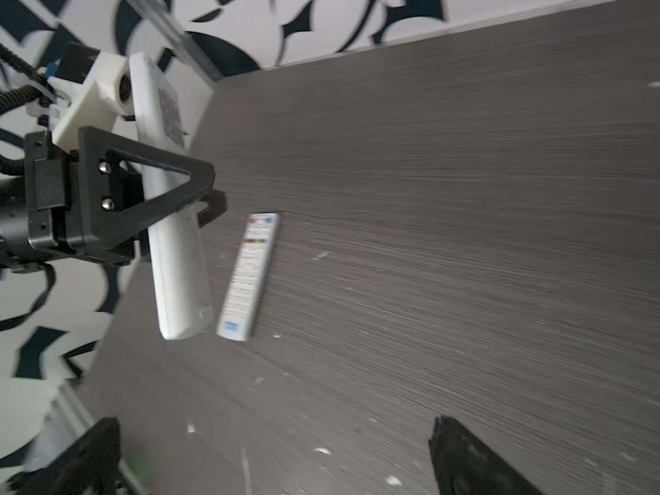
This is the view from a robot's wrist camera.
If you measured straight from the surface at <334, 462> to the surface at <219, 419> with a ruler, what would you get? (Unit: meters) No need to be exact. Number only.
0.17
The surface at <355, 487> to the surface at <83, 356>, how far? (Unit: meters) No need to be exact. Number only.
0.65
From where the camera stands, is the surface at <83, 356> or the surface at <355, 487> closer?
surface at <355, 487>
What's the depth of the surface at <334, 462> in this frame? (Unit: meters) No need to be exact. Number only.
0.34
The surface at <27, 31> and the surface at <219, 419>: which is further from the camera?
surface at <27, 31>
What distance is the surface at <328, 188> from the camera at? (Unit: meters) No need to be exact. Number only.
0.48
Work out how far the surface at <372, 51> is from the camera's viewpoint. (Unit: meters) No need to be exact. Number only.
0.54
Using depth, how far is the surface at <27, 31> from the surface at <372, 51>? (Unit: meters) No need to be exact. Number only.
0.59
